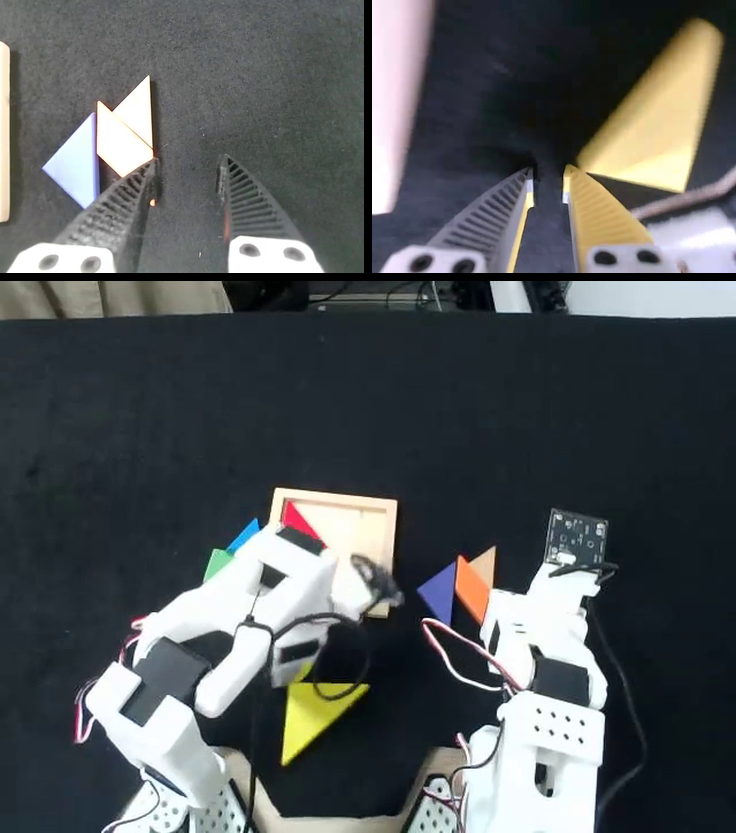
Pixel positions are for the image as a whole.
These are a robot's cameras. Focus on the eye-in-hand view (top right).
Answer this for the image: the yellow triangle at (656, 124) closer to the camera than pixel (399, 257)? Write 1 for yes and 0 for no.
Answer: 0
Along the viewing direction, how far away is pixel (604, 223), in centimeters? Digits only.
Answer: 9
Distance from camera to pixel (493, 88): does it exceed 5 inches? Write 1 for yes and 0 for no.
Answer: 0
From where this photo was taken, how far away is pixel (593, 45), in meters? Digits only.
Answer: 0.10
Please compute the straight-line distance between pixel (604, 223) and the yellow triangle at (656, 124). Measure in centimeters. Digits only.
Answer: 6
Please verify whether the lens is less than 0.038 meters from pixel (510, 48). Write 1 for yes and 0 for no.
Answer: 0
